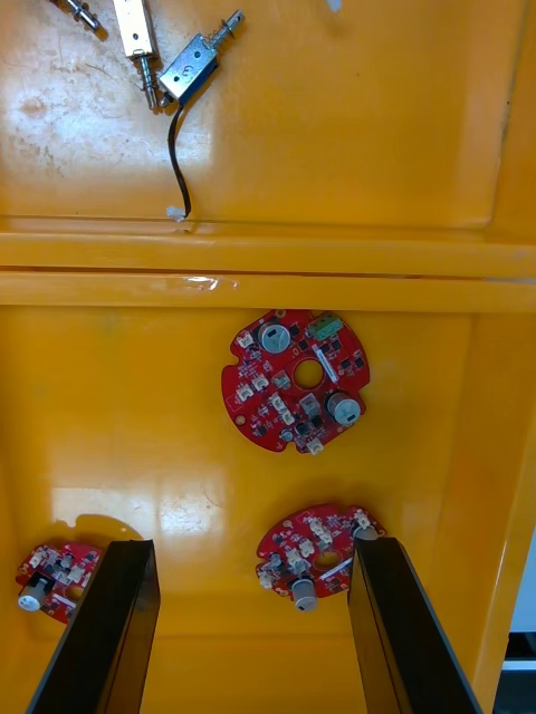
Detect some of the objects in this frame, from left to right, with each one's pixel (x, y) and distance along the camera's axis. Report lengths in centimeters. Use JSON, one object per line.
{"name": "red circuit board", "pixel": [67, 568], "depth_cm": 29.6}
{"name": "red circuit board", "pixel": [261, 396], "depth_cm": 26.3}
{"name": "red circuit board", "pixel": [315, 543], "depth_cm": 29.4}
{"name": "yellow plastic bin", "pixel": [373, 164], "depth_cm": 24.1}

